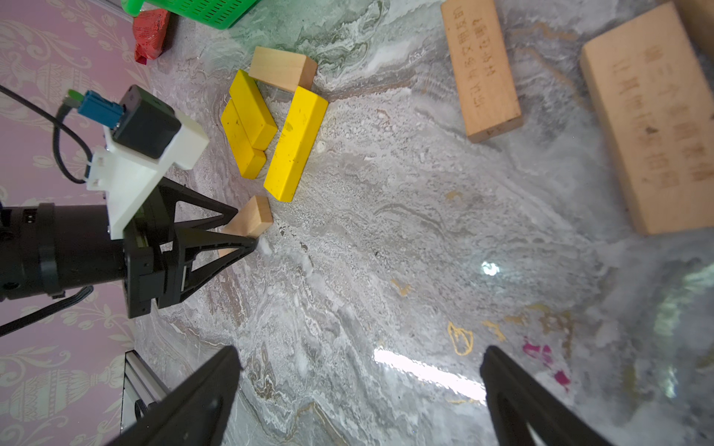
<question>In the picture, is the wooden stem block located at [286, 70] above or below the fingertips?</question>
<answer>above</answer>
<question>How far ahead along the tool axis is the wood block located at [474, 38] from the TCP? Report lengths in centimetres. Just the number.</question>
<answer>9.0</answer>
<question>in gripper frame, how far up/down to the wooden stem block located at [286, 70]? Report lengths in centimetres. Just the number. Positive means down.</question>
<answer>-9.9</answer>
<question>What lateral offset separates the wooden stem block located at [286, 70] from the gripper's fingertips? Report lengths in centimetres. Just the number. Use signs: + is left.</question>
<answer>+6.6</answer>
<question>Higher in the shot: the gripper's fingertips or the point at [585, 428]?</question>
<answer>the gripper's fingertips</answer>
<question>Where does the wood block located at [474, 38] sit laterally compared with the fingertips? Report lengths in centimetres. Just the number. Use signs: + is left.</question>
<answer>-5.9</answer>
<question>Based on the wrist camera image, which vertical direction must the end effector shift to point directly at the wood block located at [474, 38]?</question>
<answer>up</answer>
